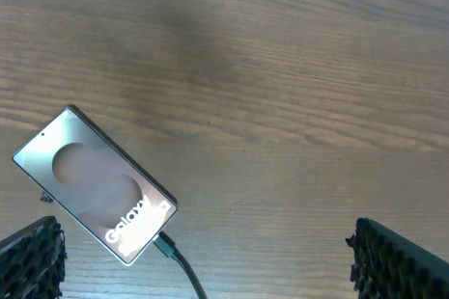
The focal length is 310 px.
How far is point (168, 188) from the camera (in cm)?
35.2
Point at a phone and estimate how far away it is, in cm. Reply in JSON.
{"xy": [71, 159], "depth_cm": 32.9}
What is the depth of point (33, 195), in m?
0.322
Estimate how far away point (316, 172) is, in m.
0.392
